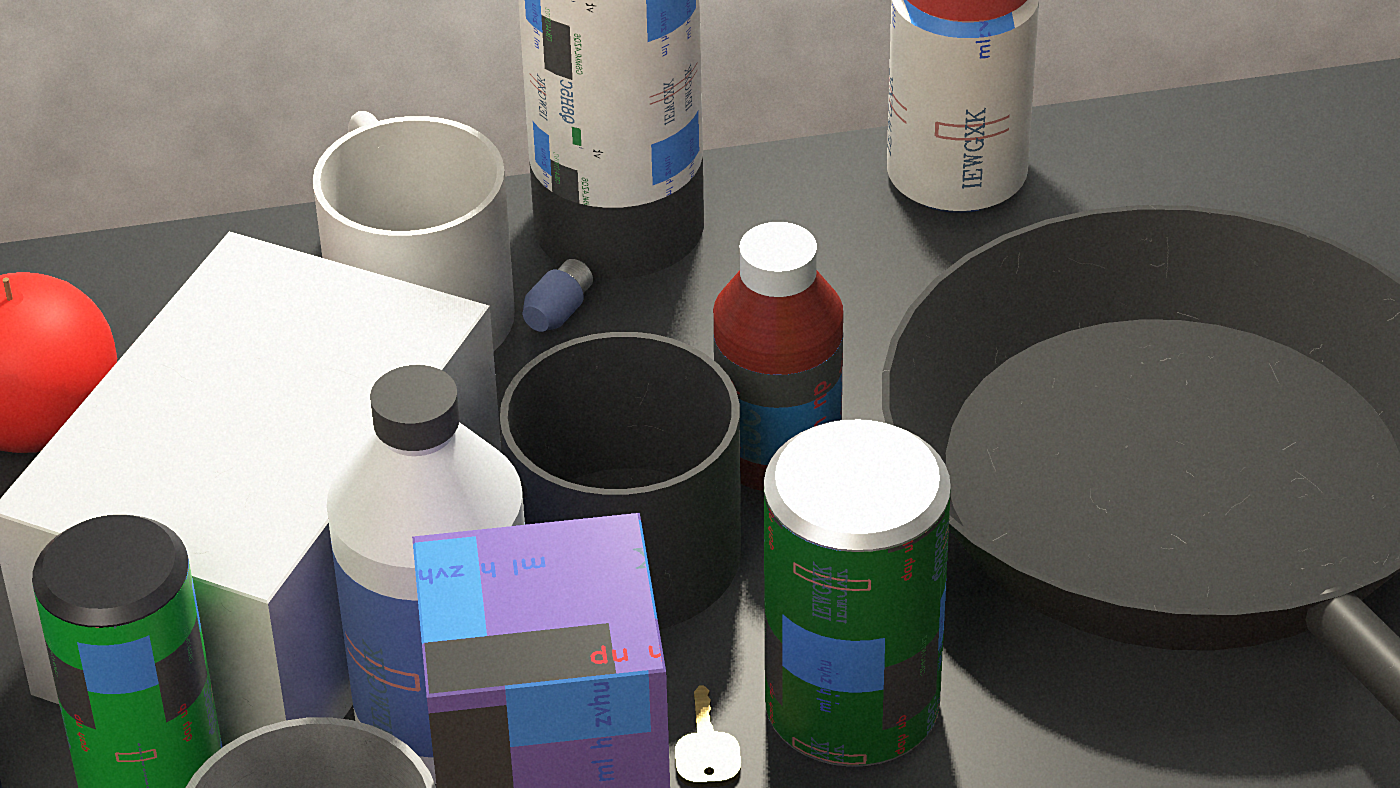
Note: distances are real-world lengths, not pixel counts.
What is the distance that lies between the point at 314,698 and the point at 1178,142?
0.511m

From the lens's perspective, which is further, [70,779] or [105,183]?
[105,183]

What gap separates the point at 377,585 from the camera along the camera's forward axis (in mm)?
1124

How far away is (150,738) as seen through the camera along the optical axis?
3.657 ft

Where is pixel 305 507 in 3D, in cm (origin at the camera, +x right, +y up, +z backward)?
(-14.2, -4.1, -115.8)

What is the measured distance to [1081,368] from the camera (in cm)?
134.7

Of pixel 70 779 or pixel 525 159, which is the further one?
pixel 525 159

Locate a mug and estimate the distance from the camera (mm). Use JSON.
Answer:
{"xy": [635, 440], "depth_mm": 1297}

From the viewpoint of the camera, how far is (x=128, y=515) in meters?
1.107

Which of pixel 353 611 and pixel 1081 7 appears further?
pixel 1081 7

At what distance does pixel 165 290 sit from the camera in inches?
55.16

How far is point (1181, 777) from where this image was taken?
118.7cm

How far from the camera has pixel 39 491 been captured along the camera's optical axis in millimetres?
1167

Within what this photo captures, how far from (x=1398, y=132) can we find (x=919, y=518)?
457 millimetres

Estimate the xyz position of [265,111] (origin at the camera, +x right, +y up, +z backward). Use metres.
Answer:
(-0.248, 0.161, -1.828)

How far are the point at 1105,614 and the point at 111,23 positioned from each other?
0.790m

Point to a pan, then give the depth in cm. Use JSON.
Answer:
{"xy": [1169, 427], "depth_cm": 132.0}

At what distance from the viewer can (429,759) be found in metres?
1.181

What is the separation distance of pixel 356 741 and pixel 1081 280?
418 mm
